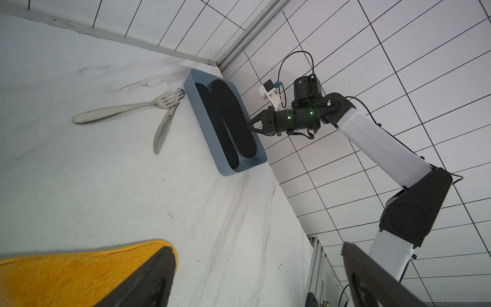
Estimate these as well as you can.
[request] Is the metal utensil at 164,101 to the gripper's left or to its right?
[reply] It's left for the metal utensil at 164,101.
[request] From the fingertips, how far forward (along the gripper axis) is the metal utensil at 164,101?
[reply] 12.2 in in the pointing direction.
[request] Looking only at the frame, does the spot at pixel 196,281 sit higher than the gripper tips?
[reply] No.
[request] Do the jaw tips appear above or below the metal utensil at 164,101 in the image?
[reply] The jaw tips appear below the metal utensil at 164,101 in the image.
